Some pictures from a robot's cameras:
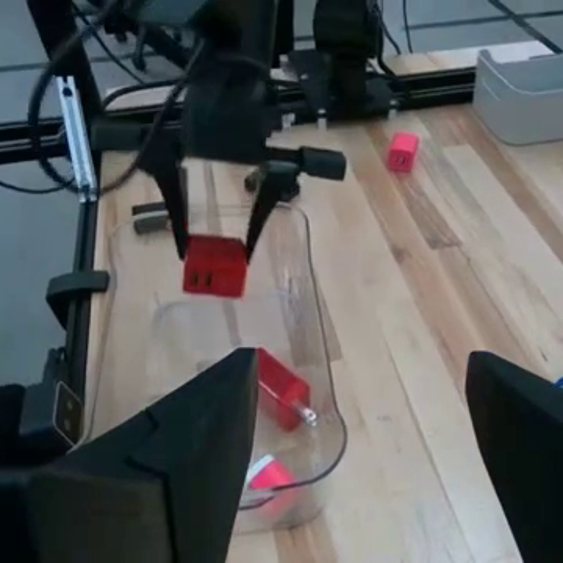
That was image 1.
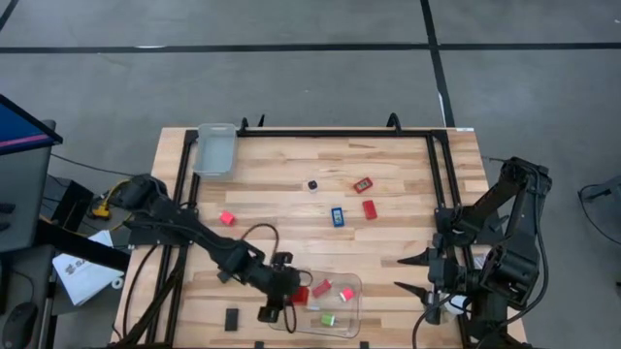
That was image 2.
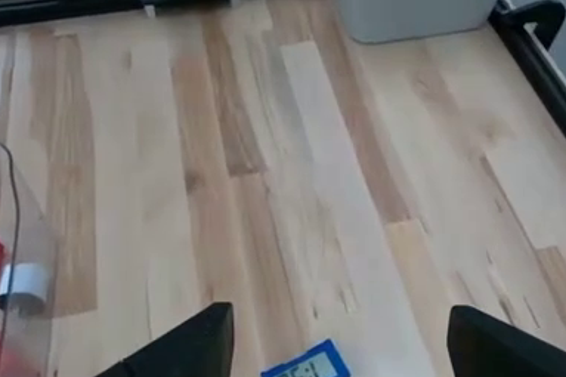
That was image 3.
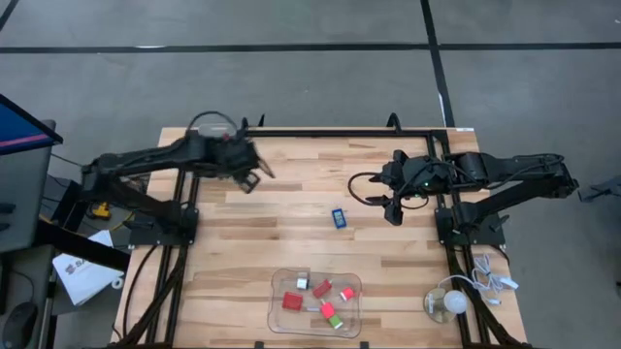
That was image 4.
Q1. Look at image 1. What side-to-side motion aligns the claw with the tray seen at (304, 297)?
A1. Left 2.3 centimeters.

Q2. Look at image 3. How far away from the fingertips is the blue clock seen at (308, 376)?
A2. 27.1 centimeters.

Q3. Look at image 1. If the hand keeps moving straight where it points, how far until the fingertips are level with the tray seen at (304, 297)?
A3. 38.7 centimeters.

